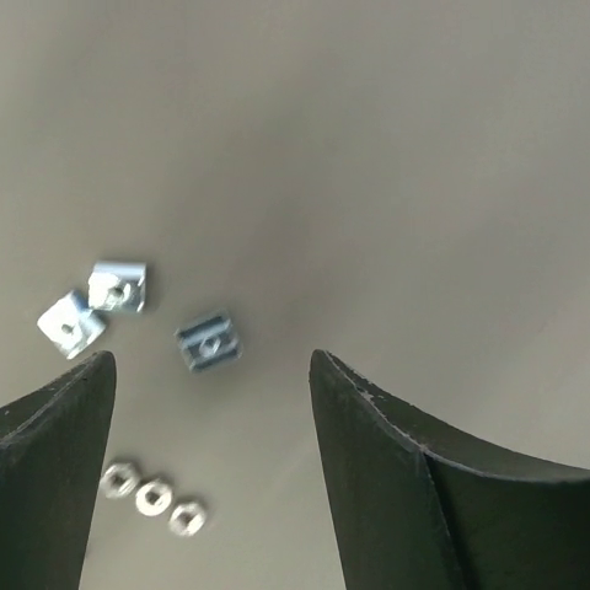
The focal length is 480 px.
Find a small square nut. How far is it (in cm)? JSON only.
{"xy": [69, 322], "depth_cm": 18.0}
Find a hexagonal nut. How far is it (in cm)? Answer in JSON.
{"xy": [121, 478], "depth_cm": 19.6}
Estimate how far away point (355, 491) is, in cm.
10.2
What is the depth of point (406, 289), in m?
0.186
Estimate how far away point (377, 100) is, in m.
0.171
